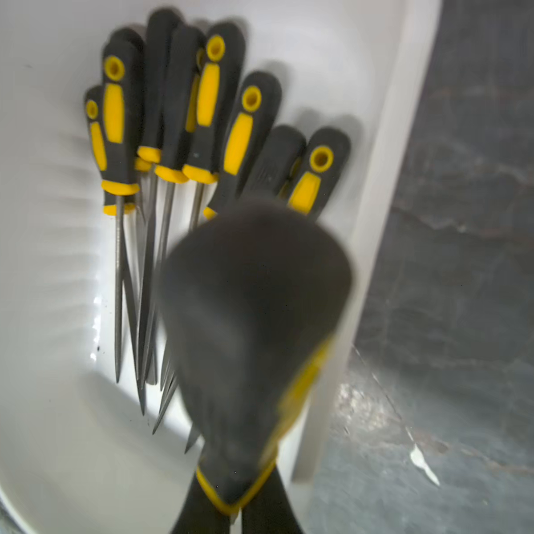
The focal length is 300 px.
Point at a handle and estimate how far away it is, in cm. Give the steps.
Pixel: (259, 97)
Edges: (224, 141), (257, 152)
Size in the image = √((257 − 224)² + (152 − 141)²) = 35 px
True size ≈ 1.4 cm
Depth = focal length × true size / size in the image = 300 × 1.4 / 35 = 12.0 cm
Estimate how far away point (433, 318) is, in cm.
11.7
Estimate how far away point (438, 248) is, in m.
0.113
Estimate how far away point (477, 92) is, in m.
0.103
